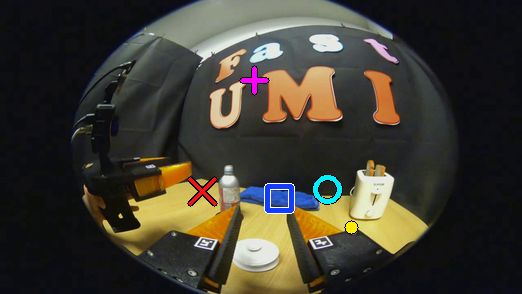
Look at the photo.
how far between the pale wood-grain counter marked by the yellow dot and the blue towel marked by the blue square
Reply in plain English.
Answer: As the crow flies, the pale wood-grain counter marked by the yellow dot to the blue towel marked by the blue square is 31.4 cm.
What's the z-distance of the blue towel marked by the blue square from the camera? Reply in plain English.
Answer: Looking through the camera, the blue towel marked by the blue square is about 49.6 cm away.
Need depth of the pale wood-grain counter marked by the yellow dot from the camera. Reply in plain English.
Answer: The distance between the lens and the pale wood-grain counter marked by the yellow dot is 24.5 cm.
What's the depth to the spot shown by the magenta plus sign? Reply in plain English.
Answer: The range from the camera to the spot shown by the magenta plus sign is 65.0 cm.
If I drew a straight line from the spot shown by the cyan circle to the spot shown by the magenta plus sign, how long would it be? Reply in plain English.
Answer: In the real scene, the spot shown by the cyan circle and the spot shown by the magenta plus sign are separated by 75.9 cm, point to point.
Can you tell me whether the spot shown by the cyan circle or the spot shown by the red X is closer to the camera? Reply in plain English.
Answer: In this photo, of the spot shown by the cyan circle and the spot shown by the red X, the one closer to the camera is the spot shown by the cyan circle.
